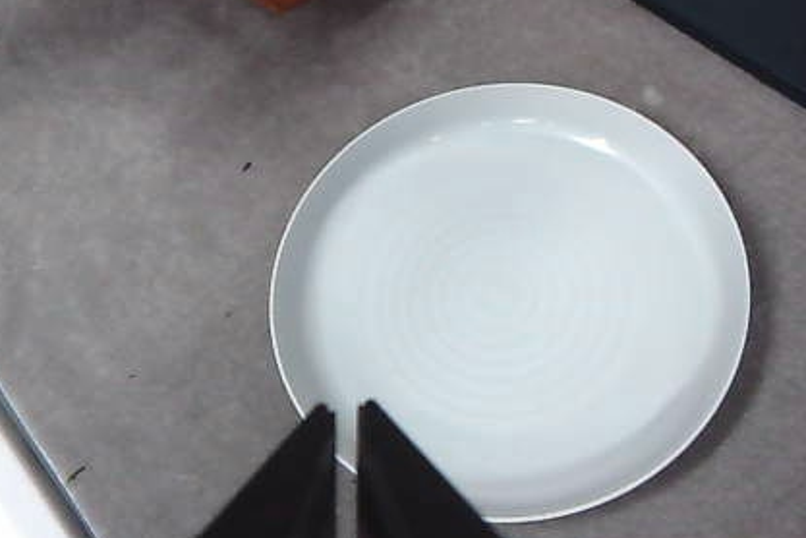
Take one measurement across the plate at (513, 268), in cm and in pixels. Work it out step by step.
Real size ~ 18.4 cm
Opposite edges: (292, 215), (732, 376)
Apparent size = sqrt((732 - 292)**2 + (376 - 215)**2) = 469 px
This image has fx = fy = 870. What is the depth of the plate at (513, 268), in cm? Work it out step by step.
Distance = focal length * real size / apparent size = 870 * 18.4 / 469 = 34.1 cm
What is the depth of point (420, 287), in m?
0.365
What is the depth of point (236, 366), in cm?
37.4
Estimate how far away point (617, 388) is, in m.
0.325
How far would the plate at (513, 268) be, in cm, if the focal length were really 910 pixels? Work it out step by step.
Distance = focal length * real size / apparent size = 910 * 18.4 / 469 = 35.7 cm
